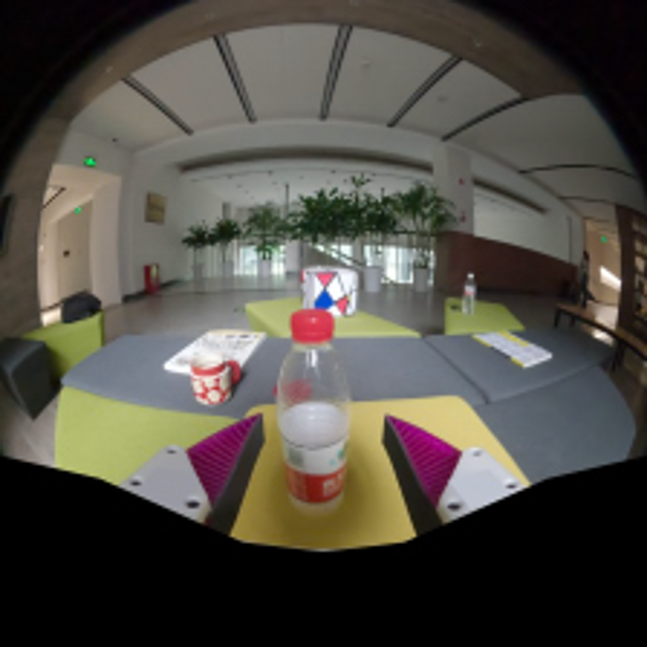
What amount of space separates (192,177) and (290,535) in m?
7.423

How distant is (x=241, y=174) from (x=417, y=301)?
19.354 feet

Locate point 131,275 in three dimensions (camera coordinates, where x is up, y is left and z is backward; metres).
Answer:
(0.916, 3.766, -3.794)

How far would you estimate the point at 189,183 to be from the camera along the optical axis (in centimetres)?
535.5

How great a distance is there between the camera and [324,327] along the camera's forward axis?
178 mm

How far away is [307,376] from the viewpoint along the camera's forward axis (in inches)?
7.34

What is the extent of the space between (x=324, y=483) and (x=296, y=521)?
0.265 ft

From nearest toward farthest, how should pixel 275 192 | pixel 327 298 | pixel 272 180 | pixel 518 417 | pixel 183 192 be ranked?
1. pixel 518 417
2. pixel 327 298
3. pixel 183 192
4. pixel 272 180
5. pixel 275 192

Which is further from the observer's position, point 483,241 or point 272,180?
point 272,180

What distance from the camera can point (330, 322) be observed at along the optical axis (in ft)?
0.598

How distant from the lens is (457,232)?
164.89 inches

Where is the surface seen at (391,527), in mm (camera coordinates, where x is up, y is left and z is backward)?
(-229, -76, -203)

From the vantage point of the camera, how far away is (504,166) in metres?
3.651

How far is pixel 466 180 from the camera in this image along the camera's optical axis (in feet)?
12.438

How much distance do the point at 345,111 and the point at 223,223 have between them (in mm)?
3858

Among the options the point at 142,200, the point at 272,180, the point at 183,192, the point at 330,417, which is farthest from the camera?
the point at 272,180

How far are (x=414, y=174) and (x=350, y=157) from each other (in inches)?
73.13

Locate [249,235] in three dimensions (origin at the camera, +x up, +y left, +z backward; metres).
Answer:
(2.182, 1.852, -5.879)

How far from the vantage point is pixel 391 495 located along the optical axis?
0.253 metres

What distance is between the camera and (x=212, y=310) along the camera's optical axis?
303.0 cm

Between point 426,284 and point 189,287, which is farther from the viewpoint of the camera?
point 189,287

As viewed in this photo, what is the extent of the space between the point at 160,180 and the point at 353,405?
6202 millimetres

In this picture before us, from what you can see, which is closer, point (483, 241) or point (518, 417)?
point (518, 417)
